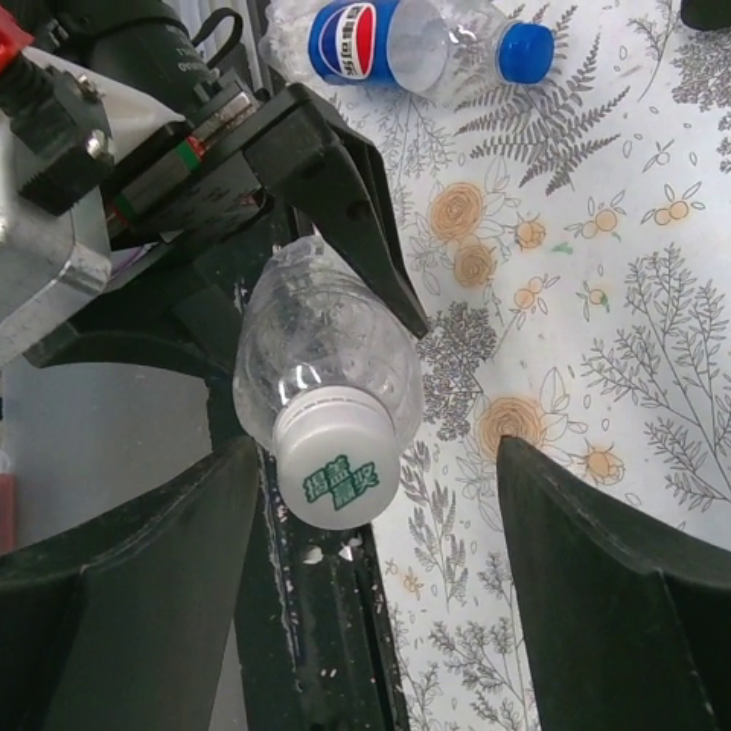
Operator: Listing the bottle seen at (x=323, y=331) and the blue cap seen at (x=526, y=52) by position from left to right, someone accidentally reversed the order. Which ended up last, the blue cap seen at (x=526, y=52) or the bottle seen at (x=323, y=331)?
Robot: the bottle
Operator: If they were exactly equal in size, which would fill more of the frame: the white cap seen at (x=337, y=450) or the blue cap seen at (x=526, y=52)?
Robot: the white cap
Operator: Suppose the image is mirrored top-to-bottom; is the blue cap seen at (x=526, y=52) then positioned lower in it than the white cap seen at (x=337, y=450)?
Robot: yes
Operator: If the white cap seen at (x=337, y=450) and the blue cap seen at (x=526, y=52) were slid sideways until both sat on one line of sight from the camera, which would be hidden behind the other, the white cap seen at (x=337, y=450) or the blue cap seen at (x=526, y=52)?
Robot: the blue cap
Operator: To close the horizontal gap between the blue cap seen at (x=526, y=52) and the gripper by moving only the blue cap seen at (x=526, y=52), should it be shifted left or right?
Robot: left
